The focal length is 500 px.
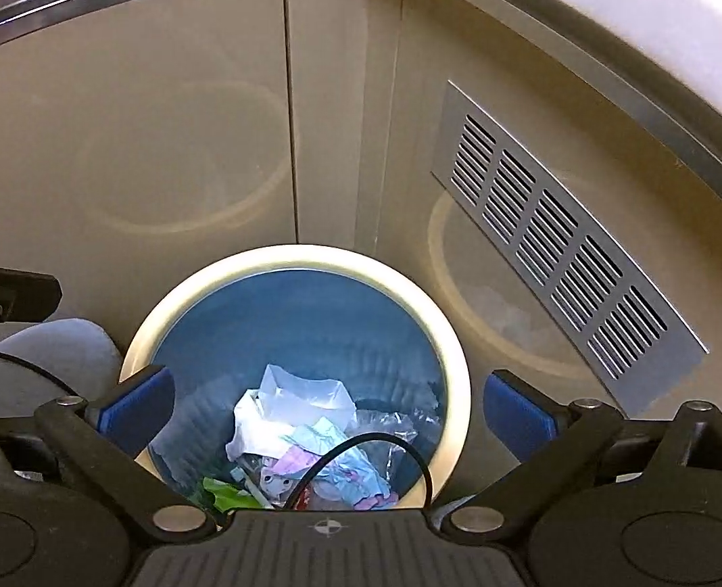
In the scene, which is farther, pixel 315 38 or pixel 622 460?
pixel 315 38

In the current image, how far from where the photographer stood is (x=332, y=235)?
558 millimetres

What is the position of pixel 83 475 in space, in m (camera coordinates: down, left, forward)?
(0.028, 0.040, 0.064)

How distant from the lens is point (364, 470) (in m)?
0.503

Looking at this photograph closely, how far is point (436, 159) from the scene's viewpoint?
14.38 inches

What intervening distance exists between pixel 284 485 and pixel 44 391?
27.9cm

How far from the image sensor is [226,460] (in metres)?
0.573

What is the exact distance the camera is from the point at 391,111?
1.304ft

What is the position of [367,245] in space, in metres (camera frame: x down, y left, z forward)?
(-0.053, -0.007, 0.559)

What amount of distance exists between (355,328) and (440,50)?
0.294 m

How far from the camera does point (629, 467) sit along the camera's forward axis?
8.0cm

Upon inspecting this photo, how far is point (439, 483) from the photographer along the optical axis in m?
0.357

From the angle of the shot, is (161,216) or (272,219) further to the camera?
(272,219)

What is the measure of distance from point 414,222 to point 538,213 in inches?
6.55

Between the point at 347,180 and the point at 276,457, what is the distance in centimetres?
30.3

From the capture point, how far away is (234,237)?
0.484 m

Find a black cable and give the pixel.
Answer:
(383,437)

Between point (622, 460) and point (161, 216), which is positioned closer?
point (622, 460)
